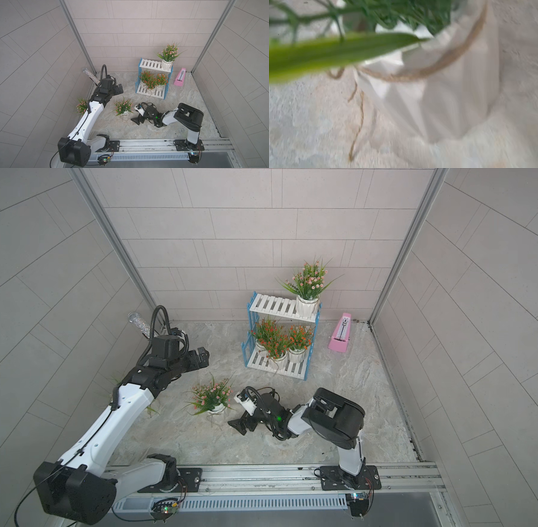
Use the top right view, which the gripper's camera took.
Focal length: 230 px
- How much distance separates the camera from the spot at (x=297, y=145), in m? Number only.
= 0.205
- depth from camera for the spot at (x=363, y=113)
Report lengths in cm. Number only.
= 19.6
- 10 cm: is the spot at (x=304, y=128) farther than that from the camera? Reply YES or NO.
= YES
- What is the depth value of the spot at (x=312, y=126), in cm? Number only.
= 21.0
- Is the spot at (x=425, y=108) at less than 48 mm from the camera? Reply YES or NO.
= NO
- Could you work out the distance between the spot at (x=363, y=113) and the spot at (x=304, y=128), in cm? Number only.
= 5.4
